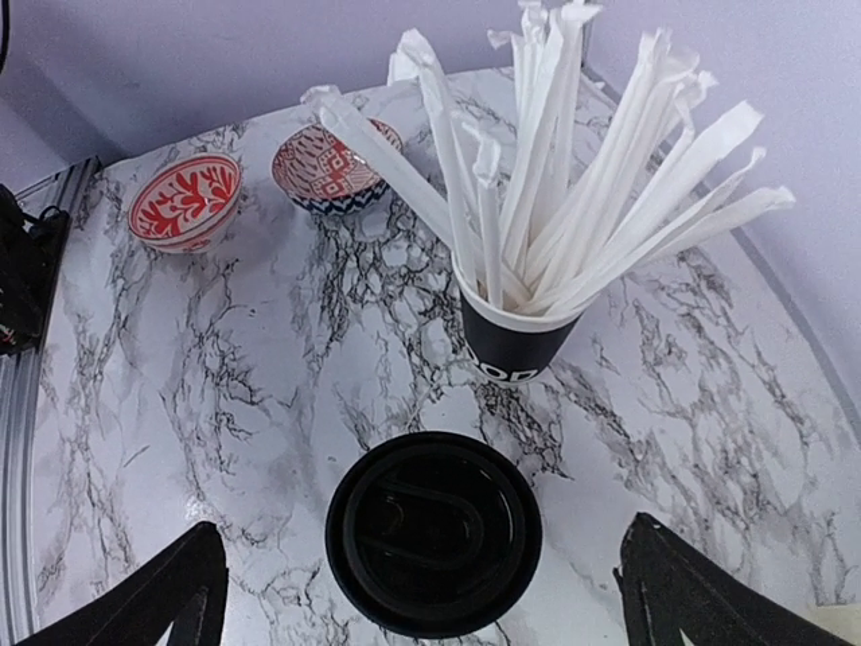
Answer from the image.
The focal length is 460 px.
What distance lies between the red patterned bowl @ (186, 199) and the tips of the gripper in millimetres? Leave out the unit. Answer: 438
Say whether the blue patterned bowl @ (335, 164) is less than 800 millimetres from the pincer tips. Yes or no? Answer: Yes
